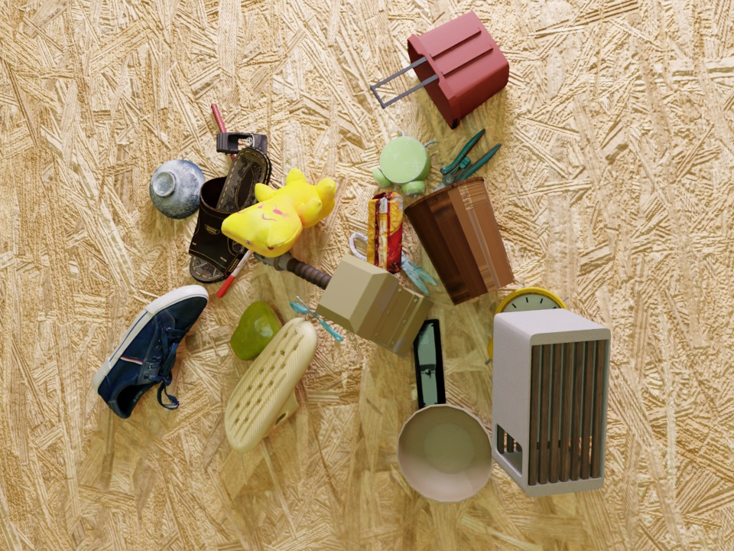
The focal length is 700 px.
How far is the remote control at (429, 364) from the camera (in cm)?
114.1
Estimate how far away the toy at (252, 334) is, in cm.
123.7
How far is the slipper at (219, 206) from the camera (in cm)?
125.0
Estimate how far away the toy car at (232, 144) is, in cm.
126.7
